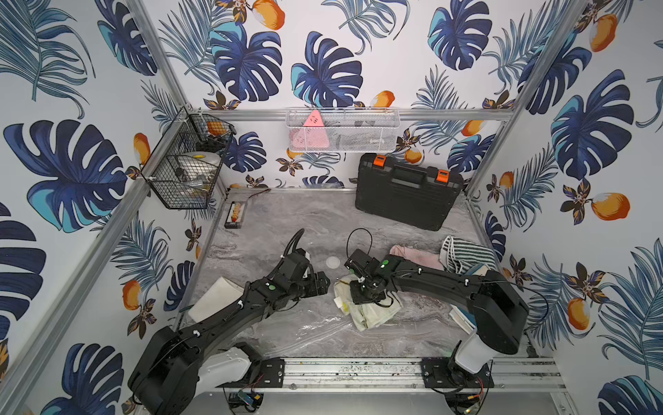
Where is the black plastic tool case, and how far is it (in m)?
(383, 187), 0.938 m
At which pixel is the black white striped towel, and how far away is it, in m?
(455, 253), 0.983 m
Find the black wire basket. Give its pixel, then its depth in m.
(182, 171), 0.859 m
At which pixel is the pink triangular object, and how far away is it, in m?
(313, 135), 0.899 m
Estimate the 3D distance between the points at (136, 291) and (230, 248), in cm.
35.3
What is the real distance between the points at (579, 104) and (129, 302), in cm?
133.5
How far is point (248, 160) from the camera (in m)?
1.153
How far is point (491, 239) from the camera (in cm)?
112.1
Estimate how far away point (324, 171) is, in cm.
119.8
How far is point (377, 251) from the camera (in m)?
1.031
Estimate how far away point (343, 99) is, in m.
0.918
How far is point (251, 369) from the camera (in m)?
0.655
